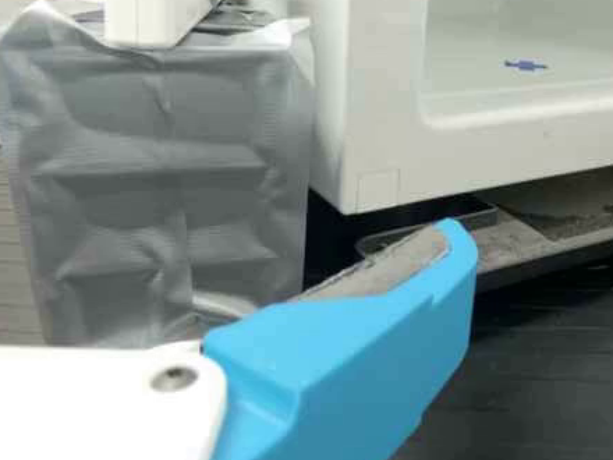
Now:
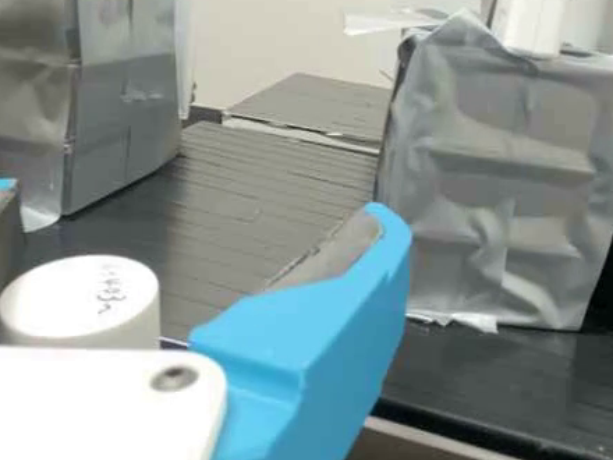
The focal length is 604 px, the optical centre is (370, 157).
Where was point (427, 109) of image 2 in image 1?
[32, 129]
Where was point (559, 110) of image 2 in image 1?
[201, 104]
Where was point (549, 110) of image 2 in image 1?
[189, 106]
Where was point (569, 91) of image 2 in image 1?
[204, 80]
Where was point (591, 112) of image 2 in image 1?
[238, 100]
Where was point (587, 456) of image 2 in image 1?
out of view
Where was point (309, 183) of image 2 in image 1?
hidden
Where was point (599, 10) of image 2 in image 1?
out of view
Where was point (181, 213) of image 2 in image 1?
out of view
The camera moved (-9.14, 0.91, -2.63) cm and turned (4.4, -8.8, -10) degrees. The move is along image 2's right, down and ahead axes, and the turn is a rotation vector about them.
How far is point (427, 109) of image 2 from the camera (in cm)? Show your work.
Match in image 1: (32, 129)
Lens distortion: small
With the camera's turn undone = (32, 129) rotated by (-4.4, 8.8, 10) degrees = (151, 129)
Shift in x = 151 - 427 = -276 px
Pixels from centre = 151 - 370 = -219 px
Depth = (focal length * move right - pixels from centre * move ahead) / shift = (604 * (-9.14) - (-219) * (-2.63)) / (-276) = (-5520.56 - 575.97) / (-276) = -6096.53 / (-276) = 22.1 cm
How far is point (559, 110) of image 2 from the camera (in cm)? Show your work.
Match in image 1: (201, 104)
Lens distortion: small
With the camera's turn undone = (201, 104) rotated by (-4.4, 8.8, 10) degrees = (305, 132)
Shift in x = 305 - 559 = -254 px
Pixels from centre = 305 - 370 = -65 px
Depth = (focal length * move right - pixels from centre * move ahead) / shift = (604 * (-9.14) - (-65) * (-2.63)) / (-254) = (-5520.56 - 170.95) / (-254) = -5691.51 / (-254) = 22.4 cm
